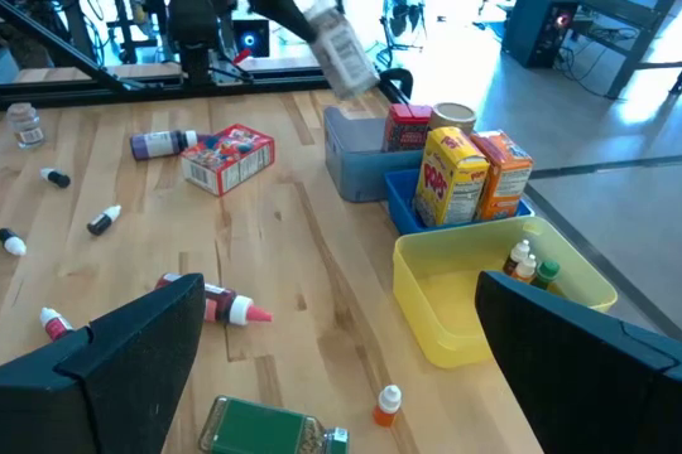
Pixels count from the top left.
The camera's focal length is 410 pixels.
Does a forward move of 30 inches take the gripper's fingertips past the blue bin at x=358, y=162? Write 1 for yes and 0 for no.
1
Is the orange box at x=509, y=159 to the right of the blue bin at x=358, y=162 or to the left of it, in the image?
Right
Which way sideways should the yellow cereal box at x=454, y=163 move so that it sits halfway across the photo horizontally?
Left
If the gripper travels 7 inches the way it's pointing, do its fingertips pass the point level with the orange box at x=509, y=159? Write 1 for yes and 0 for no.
0
